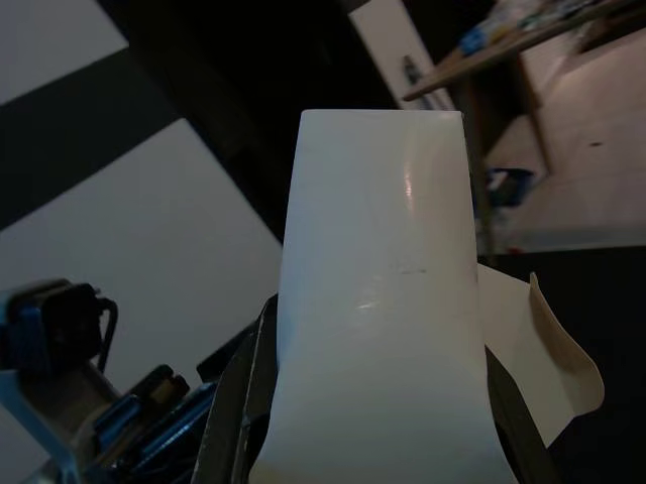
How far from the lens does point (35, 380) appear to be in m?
0.220

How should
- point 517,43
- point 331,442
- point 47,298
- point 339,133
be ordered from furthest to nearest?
point 517,43
point 47,298
point 339,133
point 331,442

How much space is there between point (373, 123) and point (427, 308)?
42mm

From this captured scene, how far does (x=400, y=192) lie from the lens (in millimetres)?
80

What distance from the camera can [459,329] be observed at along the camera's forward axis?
7.1cm

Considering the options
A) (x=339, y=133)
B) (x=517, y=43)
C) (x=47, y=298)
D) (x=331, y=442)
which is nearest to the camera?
(x=331, y=442)

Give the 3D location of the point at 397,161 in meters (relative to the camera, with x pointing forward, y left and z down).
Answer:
(0.084, -0.015, -0.015)

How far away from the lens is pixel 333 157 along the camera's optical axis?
0.280 ft

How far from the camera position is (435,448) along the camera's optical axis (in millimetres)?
65

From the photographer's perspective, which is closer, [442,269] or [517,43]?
[442,269]

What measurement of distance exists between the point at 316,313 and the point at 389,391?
0.69 inches

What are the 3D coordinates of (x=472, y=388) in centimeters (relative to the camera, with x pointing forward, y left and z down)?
(6.7, -2.5, 2.5)

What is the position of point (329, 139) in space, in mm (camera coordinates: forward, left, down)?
(88, -1, -21)

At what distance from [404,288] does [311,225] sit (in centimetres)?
2.1

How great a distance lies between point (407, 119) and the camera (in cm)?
9.0

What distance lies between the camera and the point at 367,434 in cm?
6.5

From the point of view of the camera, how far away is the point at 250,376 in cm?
7.3

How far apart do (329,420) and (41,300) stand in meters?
0.209

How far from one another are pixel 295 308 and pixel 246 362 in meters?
0.015

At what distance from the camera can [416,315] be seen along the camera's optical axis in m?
0.071

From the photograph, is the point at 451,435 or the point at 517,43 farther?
the point at 517,43

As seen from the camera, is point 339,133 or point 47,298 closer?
point 339,133
